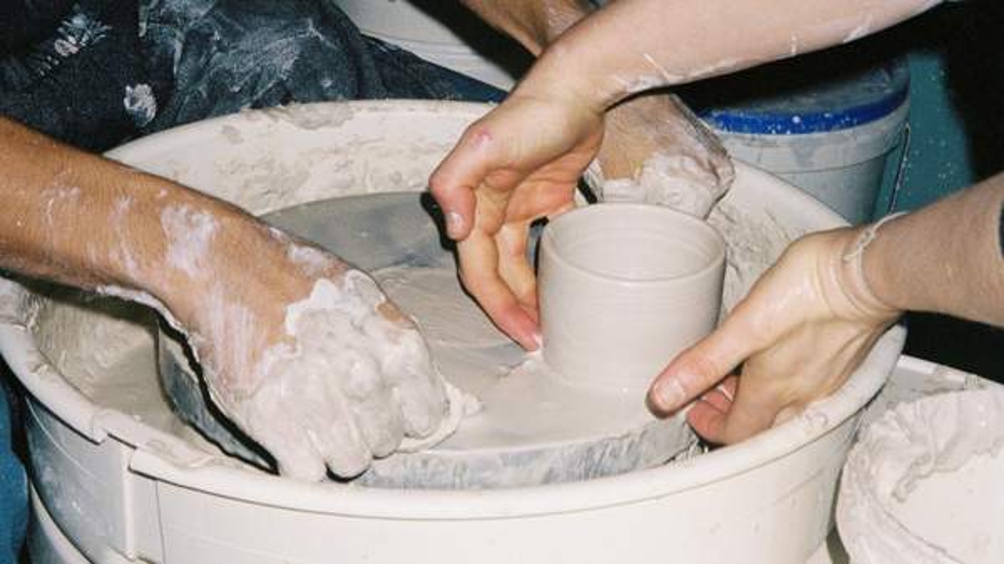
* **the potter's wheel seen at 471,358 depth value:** 118.9cm
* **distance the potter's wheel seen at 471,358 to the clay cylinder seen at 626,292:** 13.9cm
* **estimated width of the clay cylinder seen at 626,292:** 11.0cm
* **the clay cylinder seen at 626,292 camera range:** 109.6cm
